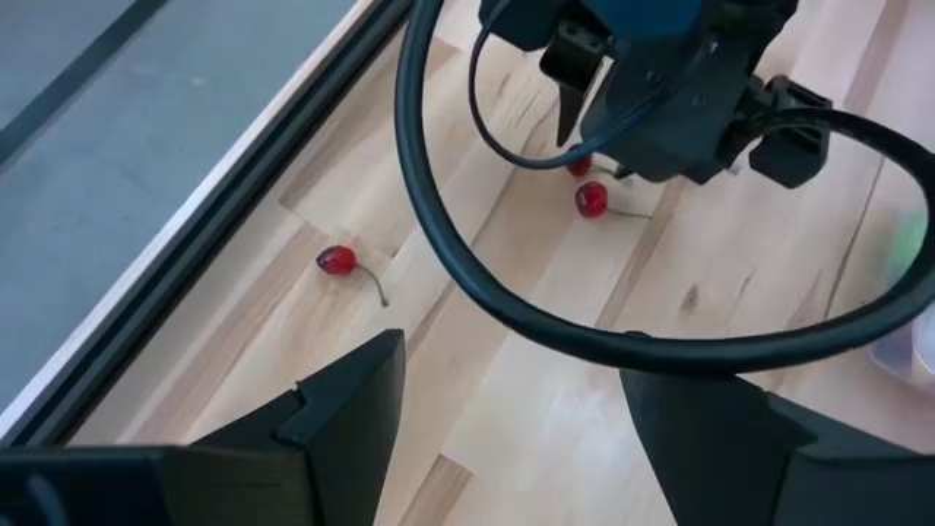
**is it lined up with the red cherry located at x=592, y=190 within 30 millimeters or not
(Y/N)**
N

**Are my finger tips less than 100 millimeters off from the stem located at x=384, y=301? (Y/N)**
N

**In gripper-forward terms, how far away is the red cherry located at x=592, y=190 from the tips? Report lengths in mm. Roughly is fine.**
211 millimeters

